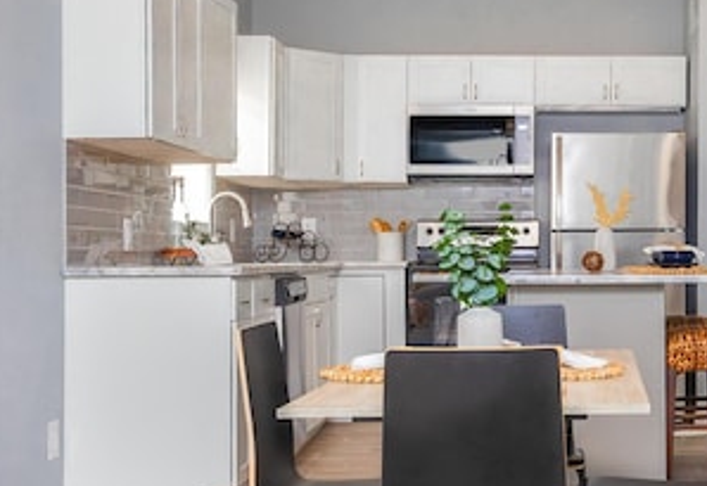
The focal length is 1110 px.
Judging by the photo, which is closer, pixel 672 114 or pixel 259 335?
pixel 259 335

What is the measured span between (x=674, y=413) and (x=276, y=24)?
3376 mm

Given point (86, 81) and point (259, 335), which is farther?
point (86, 81)

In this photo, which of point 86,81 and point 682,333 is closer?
point 86,81

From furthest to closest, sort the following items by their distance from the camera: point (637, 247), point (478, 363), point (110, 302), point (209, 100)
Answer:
point (637, 247) > point (209, 100) > point (110, 302) > point (478, 363)

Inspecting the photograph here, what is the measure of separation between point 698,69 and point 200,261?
2.99m

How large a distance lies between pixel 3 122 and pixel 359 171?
3086mm

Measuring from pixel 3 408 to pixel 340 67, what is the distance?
11.2 feet

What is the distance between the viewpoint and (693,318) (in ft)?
16.6

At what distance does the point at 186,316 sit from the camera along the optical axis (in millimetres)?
3934

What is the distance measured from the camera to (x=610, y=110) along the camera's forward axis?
20.6 ft

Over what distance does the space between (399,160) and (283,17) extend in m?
1.16

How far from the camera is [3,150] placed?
3545mm

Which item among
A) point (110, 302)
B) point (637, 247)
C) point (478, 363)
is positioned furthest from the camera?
point (637, 247)

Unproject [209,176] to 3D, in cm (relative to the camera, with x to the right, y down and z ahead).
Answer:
(-70, -33, 567)

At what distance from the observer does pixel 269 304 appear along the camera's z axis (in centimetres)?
449

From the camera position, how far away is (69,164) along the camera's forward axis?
4041 mm

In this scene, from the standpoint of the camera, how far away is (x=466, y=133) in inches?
249

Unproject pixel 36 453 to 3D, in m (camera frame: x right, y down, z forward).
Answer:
(-1.02, 0.69, 3.75)

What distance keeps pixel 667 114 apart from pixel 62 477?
13.1ft

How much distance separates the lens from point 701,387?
613 cm

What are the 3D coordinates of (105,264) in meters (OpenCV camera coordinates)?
(-0.93, 0.08, 4.35)

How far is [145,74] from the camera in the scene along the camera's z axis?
13.0 ft
